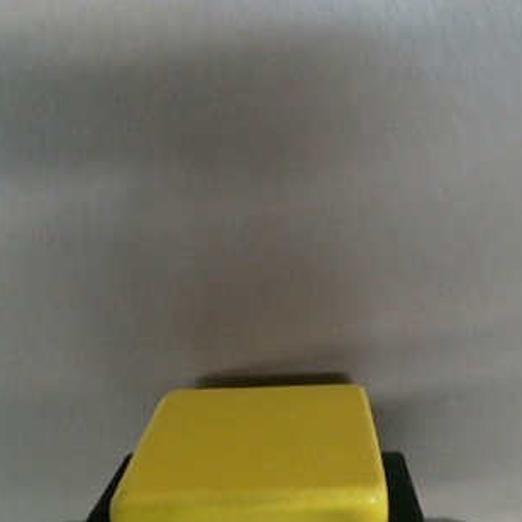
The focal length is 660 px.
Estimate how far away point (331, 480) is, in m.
0.116
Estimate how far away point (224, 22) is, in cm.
14.1
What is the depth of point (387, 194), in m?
0.153
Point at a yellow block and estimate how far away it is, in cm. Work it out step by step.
Pixel: (248, 505)
Endpoints: (112, 516), (387, 516)
Size in the image = 387 - 112 = 275 px
True size ~ 4.7 cm
Depth = focal length * true size / size in the image = 660 * 4.7 / 275 = 11.3 cm
